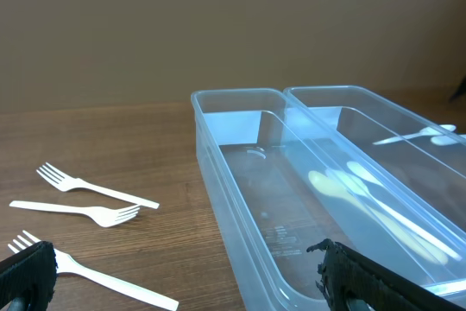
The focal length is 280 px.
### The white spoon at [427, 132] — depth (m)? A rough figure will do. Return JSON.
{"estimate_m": 0.32}

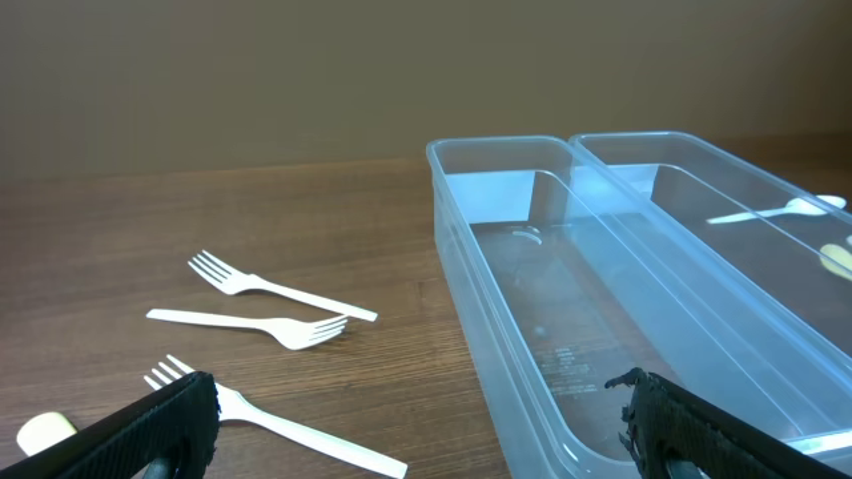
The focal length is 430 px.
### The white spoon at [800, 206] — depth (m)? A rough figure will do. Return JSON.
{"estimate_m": 0.32}

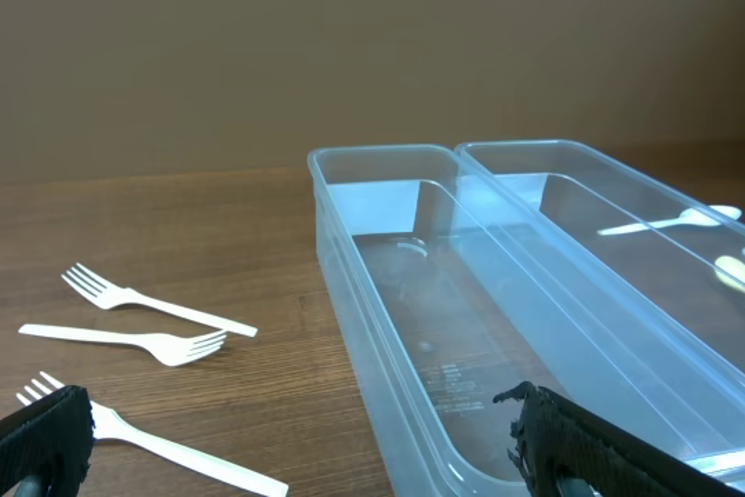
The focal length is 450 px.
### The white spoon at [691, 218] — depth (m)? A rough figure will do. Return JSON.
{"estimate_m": 0.32}

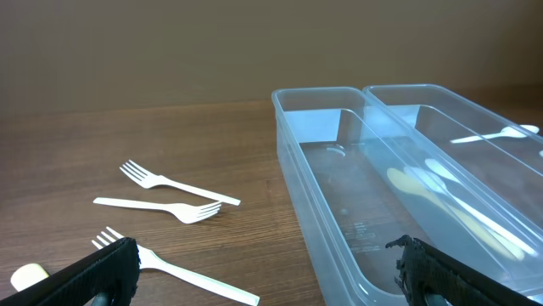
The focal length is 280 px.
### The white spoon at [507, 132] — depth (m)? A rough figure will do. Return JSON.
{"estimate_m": 0.32}

